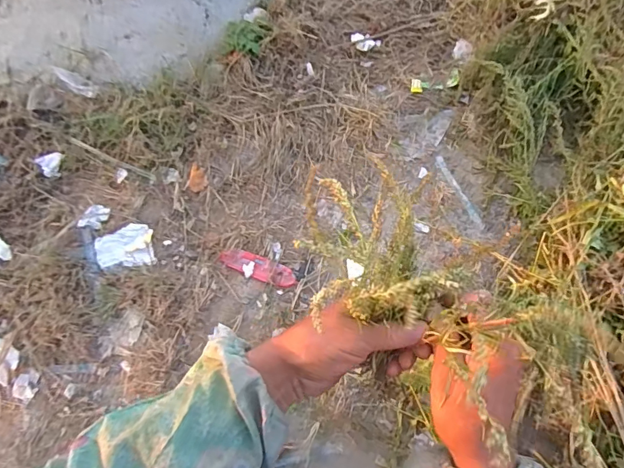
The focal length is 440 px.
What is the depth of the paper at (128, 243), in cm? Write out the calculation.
Endpoints: (93, 247), (152, 247)
Actual size ≈ 13.8 cm
Size in pixels = 152 - 93 = 59 px
Distance from the camera = focal length × actual size / size in pixels = 440 × 13.8 / 59 = 102.9 cm
